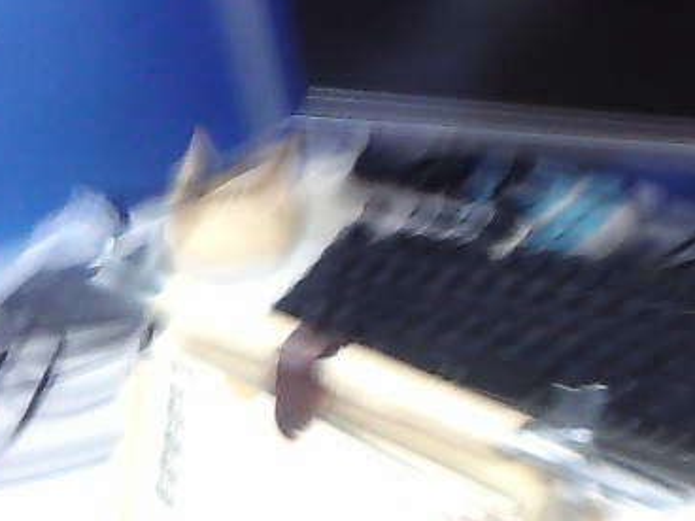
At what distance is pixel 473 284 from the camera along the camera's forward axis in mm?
504

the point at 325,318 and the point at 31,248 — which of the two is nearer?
the point at 325,318

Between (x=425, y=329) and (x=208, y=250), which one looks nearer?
(x=425, y=329)

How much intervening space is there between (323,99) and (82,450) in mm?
239

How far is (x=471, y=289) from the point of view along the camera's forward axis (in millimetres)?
499

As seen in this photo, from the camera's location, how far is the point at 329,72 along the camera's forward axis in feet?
1.606

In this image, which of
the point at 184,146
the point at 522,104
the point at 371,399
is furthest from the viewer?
the point at 184,146

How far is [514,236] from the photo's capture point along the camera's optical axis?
53.8 centimetres

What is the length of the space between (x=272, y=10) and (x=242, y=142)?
0.328 meters

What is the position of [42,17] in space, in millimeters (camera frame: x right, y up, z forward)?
(-215, 172, 626)

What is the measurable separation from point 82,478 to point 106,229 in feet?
0.624

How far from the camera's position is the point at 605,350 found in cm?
43.4

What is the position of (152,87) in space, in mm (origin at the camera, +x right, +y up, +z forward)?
(-159, 141, 713)

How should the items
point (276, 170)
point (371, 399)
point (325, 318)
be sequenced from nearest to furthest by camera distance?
point (371, 399)
point (325, 318)
point (276, 170)

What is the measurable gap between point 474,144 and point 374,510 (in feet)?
0.792

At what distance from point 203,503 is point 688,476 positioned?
21.9cm

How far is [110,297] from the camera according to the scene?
575mm

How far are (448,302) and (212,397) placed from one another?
20.2cm

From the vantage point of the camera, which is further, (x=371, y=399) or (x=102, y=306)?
(x=102, y=306)

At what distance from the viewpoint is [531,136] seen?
0.446 meters

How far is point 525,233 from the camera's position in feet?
1.794

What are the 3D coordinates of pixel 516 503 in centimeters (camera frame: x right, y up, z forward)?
(5.0, -7.2, 25.3)

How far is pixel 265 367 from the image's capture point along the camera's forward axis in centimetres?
30.6
